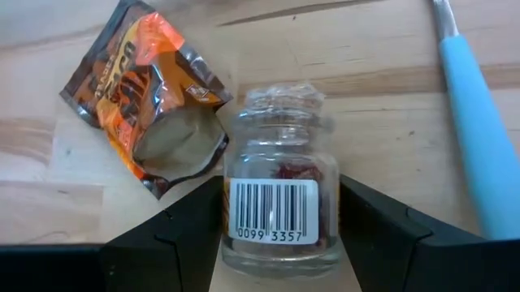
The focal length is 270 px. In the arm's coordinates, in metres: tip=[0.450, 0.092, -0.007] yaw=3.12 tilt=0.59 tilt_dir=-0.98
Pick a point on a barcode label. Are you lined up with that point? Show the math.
Barcode label: at (273, 203)
Going straight down, the gripper lands at: (284, 188)
Gap right in the picture: about 0.007 m, after correcting for the viewing angle (in raw pixels, the point is left of the landing spot)
Gap up in the picture: about -0.002 m
Picture right, in the arm's axes = (cos(yaw), sin(yaw)) = (cos(3.12), sin(3.12)) = (-1.000, 0.022)
Picture up, in the arm's axes = (-sin(yaw), cos(yaw)) = (-0.022, -1.000)
Move = gap right * picture right + gap up * picture up = 0.007 * (-1.000, 0.022) + (-0.002) * (-0.022, -1.000) = (-0.007, 0.002) m
Target = tip + move = (0.450, 0.092) + (-0.007, 0.002) = (0.443, 0.094) m
Distance to move = sqrt((-0.007)^2 + 0.002^2) = 0.007 m
Lined up (within 0.02 m)? 0.007 < 0.02, so yes
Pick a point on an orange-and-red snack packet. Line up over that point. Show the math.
Orange-and-red snack packet: at (163, 141)
Going straight down, the gripper lands at: (284, 188)
Gap right in the picture: about -0.041 m
Gap up in the picture: about 0.018 m
Picture right, in the arm's axes = (cos(yaw), sin(yaw)) = (cos(3.12), sin(3.12)) = (-1.000, 0.022)
Picture up, in the arm's axes = (-sin(yaw), cos(yaw)) = (-0.022, -1.000)
Move = gap right * picture right + gap up * picture up = -0.041 * (-1.000, 0.022) + 0.018 * (-0.022, -1.000) = (0.041, -0.019) m
Target = tip + move = (0.450, 0.092) + (0.041, -0.019) = (0.491, 0.073) m
Distance to move = sqrt(0.041^2 + (-0.019)^2) = 0.045 m
Already lined up (within 0.02 m)? 0.045 >= 0.02, so no
